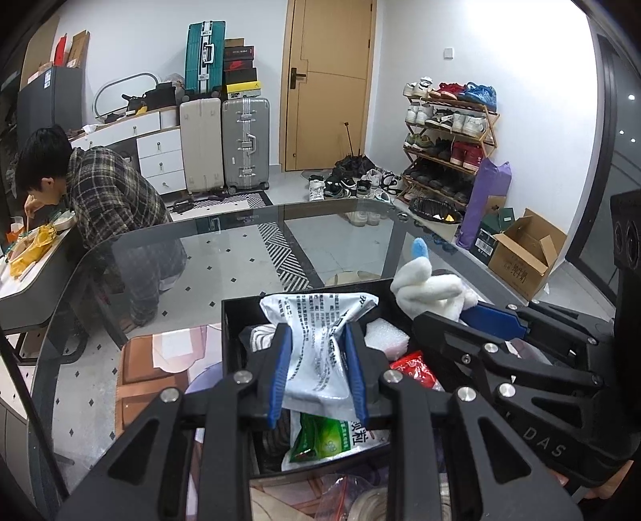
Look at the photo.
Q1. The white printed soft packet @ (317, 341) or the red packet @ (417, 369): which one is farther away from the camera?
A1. red packet

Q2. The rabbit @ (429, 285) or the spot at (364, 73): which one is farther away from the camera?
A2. spot at (364, 73)

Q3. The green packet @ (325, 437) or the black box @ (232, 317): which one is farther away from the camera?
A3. black box

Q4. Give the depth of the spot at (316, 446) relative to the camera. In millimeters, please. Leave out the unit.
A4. 108

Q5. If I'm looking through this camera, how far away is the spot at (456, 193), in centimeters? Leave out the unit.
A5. 134.6

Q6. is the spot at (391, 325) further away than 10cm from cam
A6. Yes.

